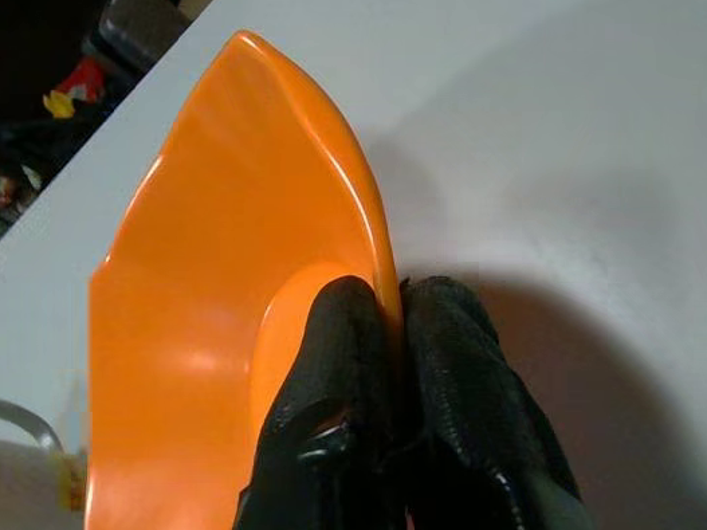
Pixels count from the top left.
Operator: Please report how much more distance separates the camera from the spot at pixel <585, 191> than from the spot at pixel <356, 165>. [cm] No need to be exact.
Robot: Approximately 6 centimeters.
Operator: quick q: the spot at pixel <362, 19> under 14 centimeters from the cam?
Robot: Nope.
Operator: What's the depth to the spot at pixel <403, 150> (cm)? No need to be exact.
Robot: Approximately 22 centimeters.
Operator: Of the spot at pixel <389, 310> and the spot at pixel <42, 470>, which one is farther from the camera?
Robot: The spot at pixel <42, 470>.
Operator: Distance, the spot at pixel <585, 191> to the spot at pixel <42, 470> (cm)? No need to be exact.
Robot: Approximately 26 centimeters.
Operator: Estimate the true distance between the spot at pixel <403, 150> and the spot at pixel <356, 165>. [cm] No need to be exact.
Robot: Approximately 13 centimeters.
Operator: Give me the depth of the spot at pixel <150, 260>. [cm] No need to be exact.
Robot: Approximately 20 centimeters.
